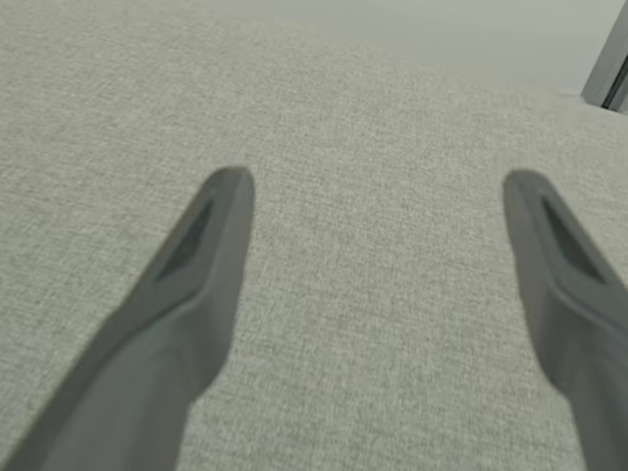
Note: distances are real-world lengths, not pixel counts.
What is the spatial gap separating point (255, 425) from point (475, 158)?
193 mm

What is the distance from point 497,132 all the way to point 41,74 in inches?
9.43

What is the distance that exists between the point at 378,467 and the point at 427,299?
71 millimetres

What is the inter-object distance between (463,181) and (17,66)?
0.225 m

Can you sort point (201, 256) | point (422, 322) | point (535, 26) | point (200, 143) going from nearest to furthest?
1. point (201, 256)
2. point (422, 322)
3. point (200, 143)
4. point (535, 26)

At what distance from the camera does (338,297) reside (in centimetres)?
24.6

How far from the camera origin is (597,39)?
68.5 centimetres

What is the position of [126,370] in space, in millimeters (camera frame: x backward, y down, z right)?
(-77, 14, -19)

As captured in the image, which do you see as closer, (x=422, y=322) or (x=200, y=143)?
(x=422, y=322)

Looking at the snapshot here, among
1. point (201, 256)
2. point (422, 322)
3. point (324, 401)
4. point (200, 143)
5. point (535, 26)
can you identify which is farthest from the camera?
point (535, 26)

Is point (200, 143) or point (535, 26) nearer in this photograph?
point (200, 143)

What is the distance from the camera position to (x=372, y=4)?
2.343 ft

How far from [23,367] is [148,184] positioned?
0.091 m

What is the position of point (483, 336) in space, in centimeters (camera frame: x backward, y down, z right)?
(-24.4, 3.6, 6.2)

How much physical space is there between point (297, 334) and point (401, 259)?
58 mm

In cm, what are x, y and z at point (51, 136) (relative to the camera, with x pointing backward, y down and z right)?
(-29.4, -4.3, -10.9)

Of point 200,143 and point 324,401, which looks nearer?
point 324,401

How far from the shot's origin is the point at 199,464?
0.197m

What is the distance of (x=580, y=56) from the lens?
0.701m

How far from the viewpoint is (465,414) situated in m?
0.219

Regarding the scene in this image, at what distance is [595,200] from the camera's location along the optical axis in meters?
0.328

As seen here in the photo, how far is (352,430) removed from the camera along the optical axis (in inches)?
8.24

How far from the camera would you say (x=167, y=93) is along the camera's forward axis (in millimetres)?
335
